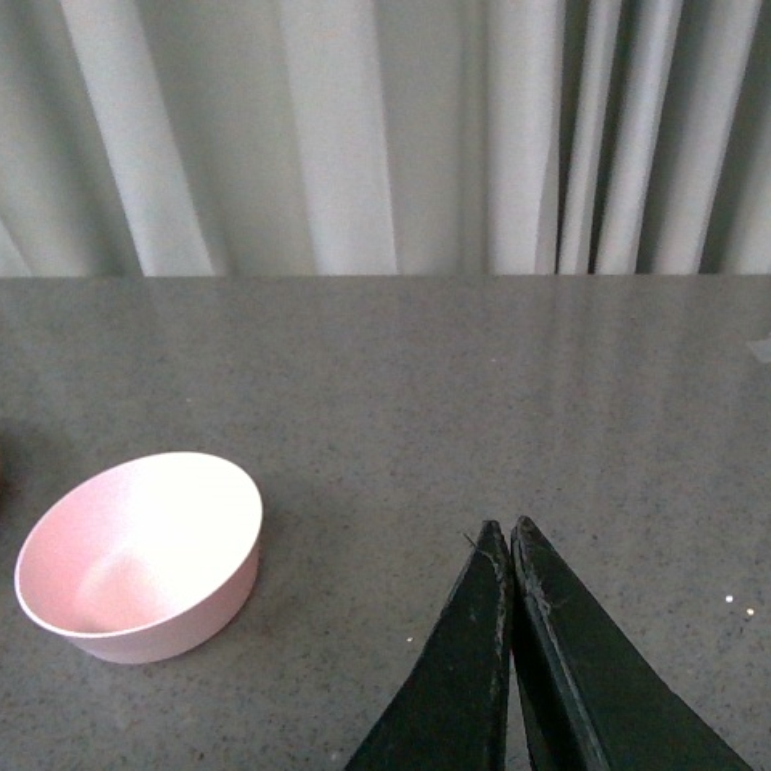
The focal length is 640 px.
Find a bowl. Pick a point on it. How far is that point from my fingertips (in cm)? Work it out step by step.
Where the fingertips would meet: at (506, 536), depth ≈ 10.0 cm
Bowl: at (137, 569), depth ≈ 35.6 cm
Forward = object depth − fingertip depth = 35.6 − 10.0 = 25.6 cm
Right of the fingertips ≈ -18.7 cm
Down from the fingertips ≈ 7.6 cm
Distance = √(forward² + right² + down²) = √(25.6² + (-18.7)² + 7.6²) = 32.6 cm
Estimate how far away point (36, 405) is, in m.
0.490
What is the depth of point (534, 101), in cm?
55.9
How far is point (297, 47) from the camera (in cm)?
54.1
